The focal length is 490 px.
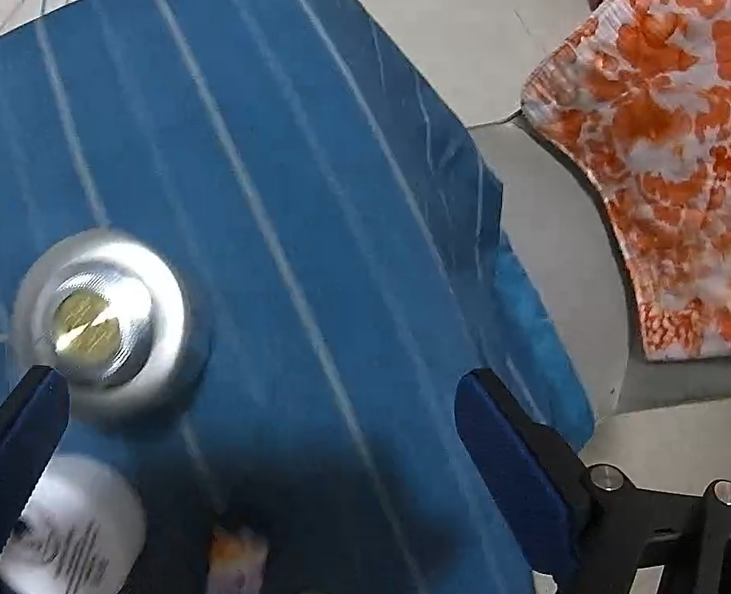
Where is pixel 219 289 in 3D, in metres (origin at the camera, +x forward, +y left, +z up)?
(0.202, 0.061, 0.003)

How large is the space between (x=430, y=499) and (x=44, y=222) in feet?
0.716

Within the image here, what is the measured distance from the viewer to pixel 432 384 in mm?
213

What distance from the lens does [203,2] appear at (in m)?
0.210

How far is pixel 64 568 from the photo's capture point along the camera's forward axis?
5.77 inches

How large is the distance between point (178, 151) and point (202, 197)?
0.082 ft

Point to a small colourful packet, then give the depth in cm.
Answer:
(237,583), 18.6 cm

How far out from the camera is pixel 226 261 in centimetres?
20.4

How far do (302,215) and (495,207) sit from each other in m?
0.305

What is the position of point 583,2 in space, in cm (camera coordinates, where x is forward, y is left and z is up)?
(109.8, -65.4, 76.8)

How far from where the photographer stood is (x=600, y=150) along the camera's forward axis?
0.498 m

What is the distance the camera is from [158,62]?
0.671ft

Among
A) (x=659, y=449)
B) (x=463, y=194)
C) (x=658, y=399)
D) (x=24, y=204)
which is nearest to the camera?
(x=24, y=204)

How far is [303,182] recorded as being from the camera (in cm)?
21.1

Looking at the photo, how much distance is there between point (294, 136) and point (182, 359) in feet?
0.367

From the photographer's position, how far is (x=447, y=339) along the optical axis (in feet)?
0.707

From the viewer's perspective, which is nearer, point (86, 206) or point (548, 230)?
point (86, 206)

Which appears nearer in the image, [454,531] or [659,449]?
[454,531]
